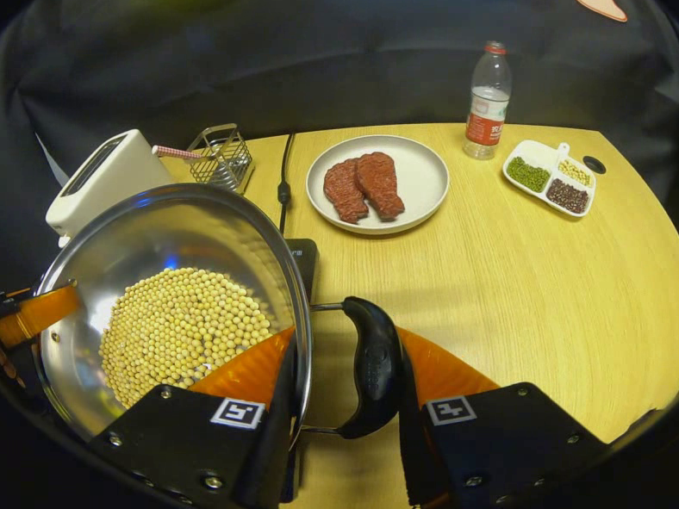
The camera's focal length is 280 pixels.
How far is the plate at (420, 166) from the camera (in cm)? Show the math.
True size: about 21.0 cm
Opposite edges: (306, 184), (448, 184)
Size in pixels = 448 - 306 = 142 px
Depth = focal length * true size / size in pixels = 280 * 21.0 / 142 = 41.4 cm
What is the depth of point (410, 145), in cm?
43.7
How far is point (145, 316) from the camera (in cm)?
18.6
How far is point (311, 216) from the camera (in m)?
0.398
